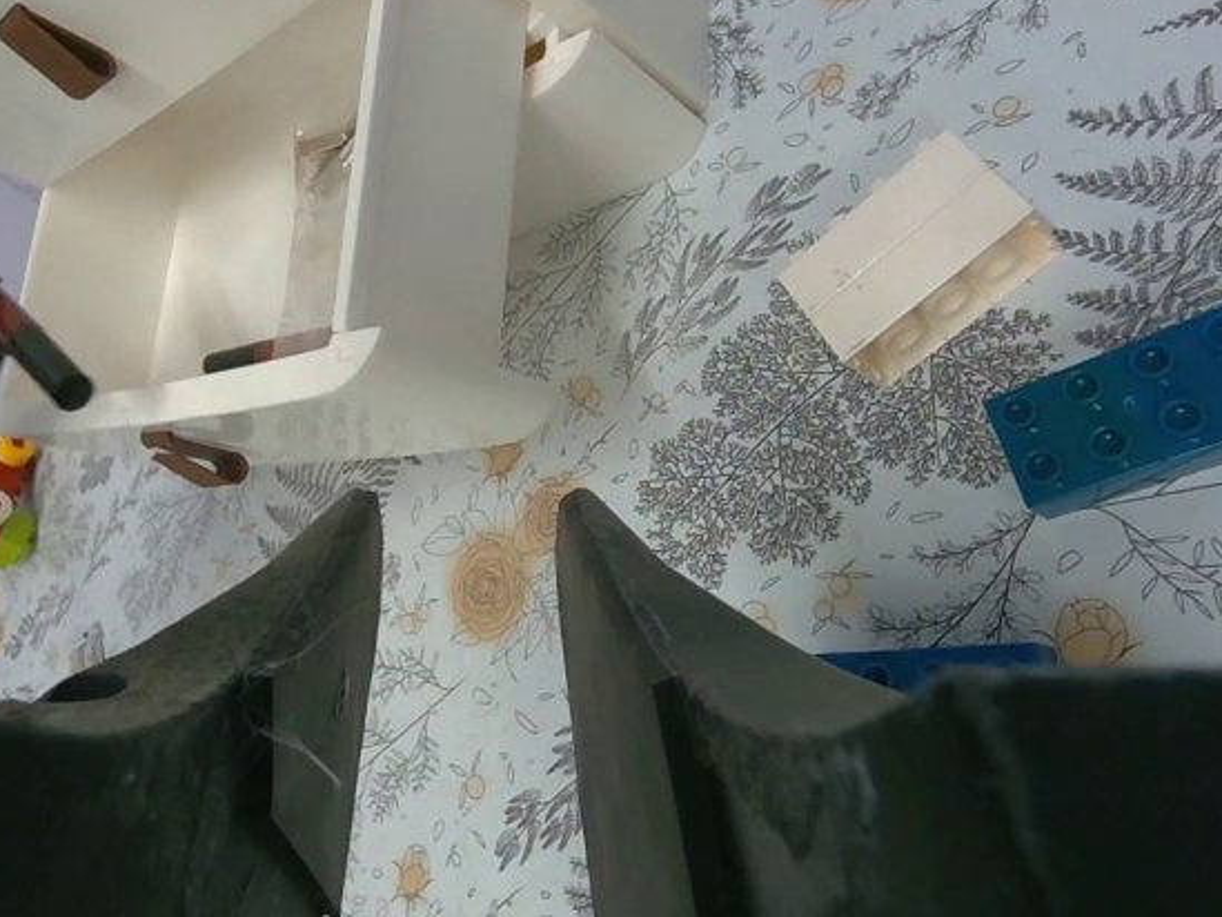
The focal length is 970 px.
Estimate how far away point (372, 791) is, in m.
0.41
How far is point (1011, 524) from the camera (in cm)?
26.6
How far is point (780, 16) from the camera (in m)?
0.37
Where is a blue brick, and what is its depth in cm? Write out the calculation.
Location: (1180, 403)
Endpoints: (1128, 345), (1180, 476)
Span in pixels = sqrt((1180 - 1128)^2 + (476 - 345)^2) = 141 px
True span: about 3.4 cm
Depth = focal length * true span / span in pixels = 970 * 3.4 / 141 = 23.4 cm
